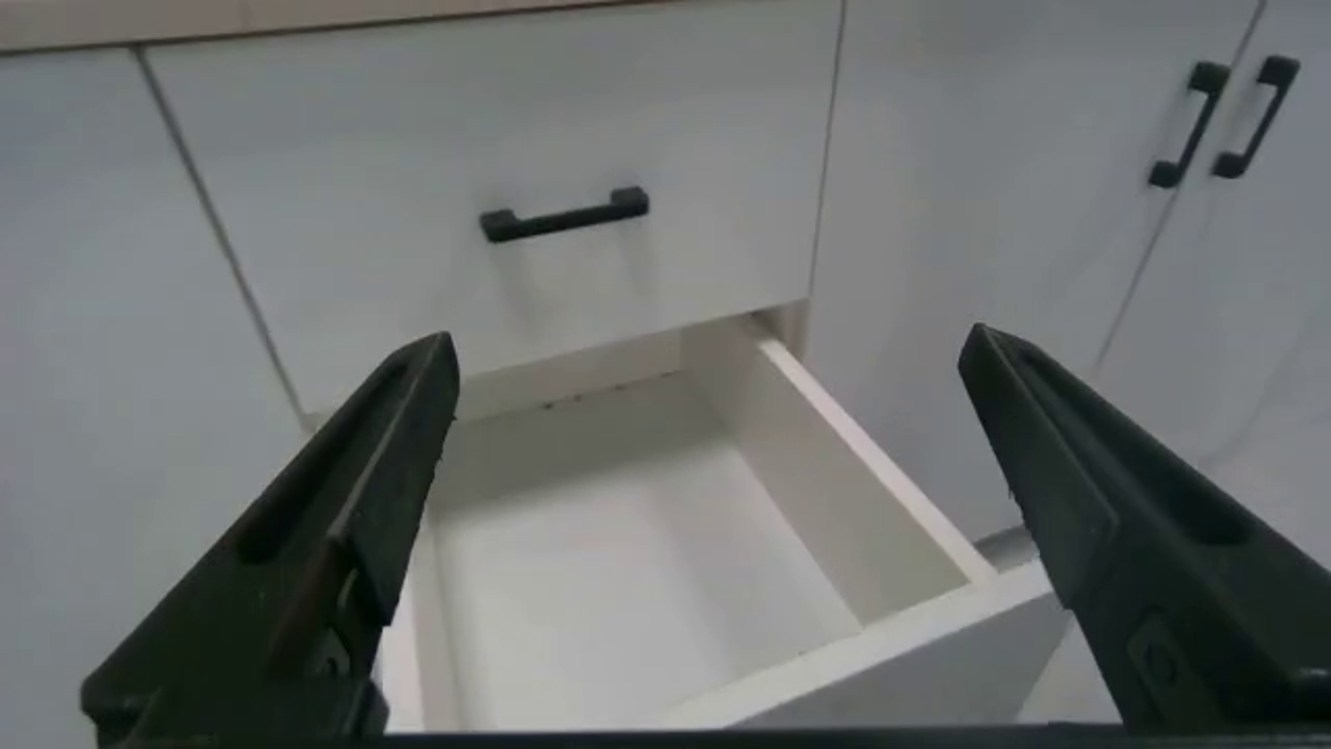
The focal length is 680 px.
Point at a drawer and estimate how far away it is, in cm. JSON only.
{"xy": [371, 134], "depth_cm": 36.8}
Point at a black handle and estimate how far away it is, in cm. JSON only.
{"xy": [1209, 75], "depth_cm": 57.1}
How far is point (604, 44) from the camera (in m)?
0.382
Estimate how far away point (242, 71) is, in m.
0.332
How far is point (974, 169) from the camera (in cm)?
53.3
